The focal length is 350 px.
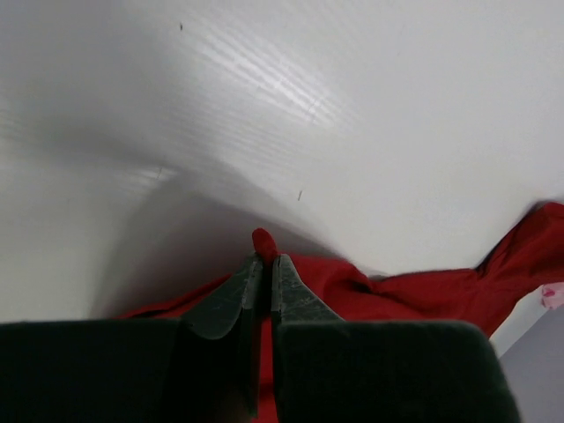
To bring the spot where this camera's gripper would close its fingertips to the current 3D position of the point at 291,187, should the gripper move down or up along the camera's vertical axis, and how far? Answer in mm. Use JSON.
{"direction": "up", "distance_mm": 33}

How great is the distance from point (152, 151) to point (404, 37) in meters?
0.135

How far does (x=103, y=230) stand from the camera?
0.157 meters

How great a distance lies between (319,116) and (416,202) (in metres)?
0.127

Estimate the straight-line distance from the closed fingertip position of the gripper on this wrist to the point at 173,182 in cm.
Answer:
5.7

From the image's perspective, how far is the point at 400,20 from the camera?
0.167 metres

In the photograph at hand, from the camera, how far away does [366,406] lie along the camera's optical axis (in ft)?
0.098

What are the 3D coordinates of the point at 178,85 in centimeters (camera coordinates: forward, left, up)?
(13.7, 4.2, 5.2)

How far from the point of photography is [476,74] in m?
0.214

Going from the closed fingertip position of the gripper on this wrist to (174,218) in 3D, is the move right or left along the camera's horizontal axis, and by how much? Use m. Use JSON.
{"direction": "left", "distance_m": 0.049}

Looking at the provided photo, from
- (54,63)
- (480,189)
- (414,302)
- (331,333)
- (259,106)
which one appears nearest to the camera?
(331,333)

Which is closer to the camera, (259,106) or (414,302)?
(259,106)

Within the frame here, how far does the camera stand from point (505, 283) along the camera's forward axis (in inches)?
16.62

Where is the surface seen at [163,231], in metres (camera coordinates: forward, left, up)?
(0.172, 0.060, -0.007)

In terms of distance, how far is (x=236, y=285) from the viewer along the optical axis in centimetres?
10.1

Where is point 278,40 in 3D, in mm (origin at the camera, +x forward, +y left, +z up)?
(145, 2, 75)

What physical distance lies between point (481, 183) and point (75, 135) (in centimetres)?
29.9

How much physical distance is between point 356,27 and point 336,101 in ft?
0.113

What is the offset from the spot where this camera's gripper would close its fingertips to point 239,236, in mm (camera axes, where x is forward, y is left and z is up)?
(48, 20, 5)

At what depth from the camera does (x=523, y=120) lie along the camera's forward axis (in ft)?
0.886

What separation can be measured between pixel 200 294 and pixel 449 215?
0.223 metres

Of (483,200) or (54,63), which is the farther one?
(483,200)

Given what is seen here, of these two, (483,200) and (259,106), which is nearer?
(259,106)

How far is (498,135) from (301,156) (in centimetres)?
17.8

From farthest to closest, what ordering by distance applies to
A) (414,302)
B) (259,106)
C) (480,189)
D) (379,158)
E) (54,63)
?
(414,302) > (480,189) > (379,158) > (259,106) > (54,63)

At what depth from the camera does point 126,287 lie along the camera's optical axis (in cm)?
18.1

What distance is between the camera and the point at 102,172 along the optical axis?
14.2cm
